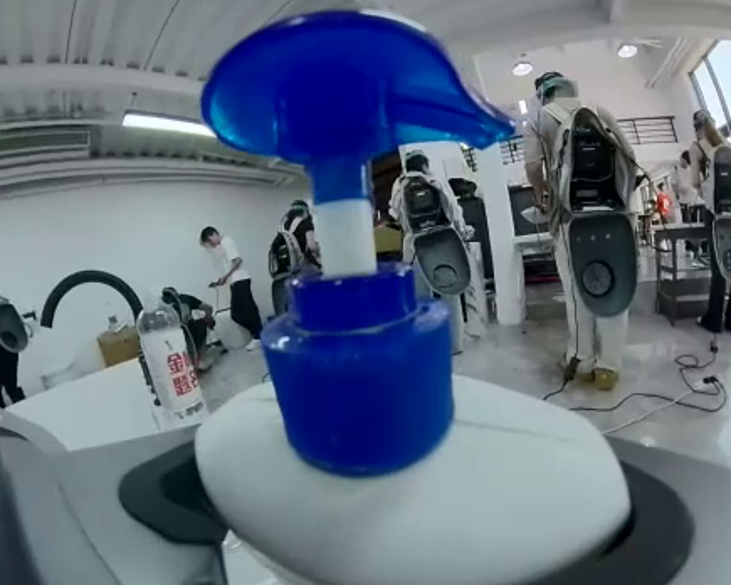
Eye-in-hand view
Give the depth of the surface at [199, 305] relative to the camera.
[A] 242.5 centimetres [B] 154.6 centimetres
[A]
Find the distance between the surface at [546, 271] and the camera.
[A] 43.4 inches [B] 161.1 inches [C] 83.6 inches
[C]
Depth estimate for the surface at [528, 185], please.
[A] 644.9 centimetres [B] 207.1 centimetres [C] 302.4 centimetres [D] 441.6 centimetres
[B]
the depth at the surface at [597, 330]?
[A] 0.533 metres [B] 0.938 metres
[B]
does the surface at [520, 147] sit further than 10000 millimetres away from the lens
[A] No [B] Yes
[A]
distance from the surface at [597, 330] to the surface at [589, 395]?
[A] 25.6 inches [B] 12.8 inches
[B]
